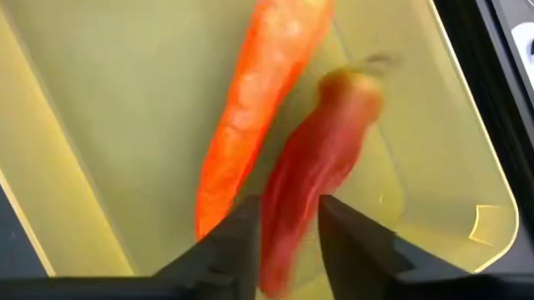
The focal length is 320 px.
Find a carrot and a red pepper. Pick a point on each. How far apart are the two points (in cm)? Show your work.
Carrot: at (293, 12), depth ≈ 16.2 cm
Red pepper: at (319, 155), depth ≈ 15.8 cm
Gap in the image plane ≈ 7.4 cm
Depth gap = 16.2 - 15.8 = 0.4 cm
Straight-line distance = sqrt(gap in the image plane^2 + depth gap^2) = sqrt(7.4^2 + 0.4^2) = 7.4 cm
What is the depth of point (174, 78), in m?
0.179
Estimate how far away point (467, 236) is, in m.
0.164
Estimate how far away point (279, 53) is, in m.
0.163
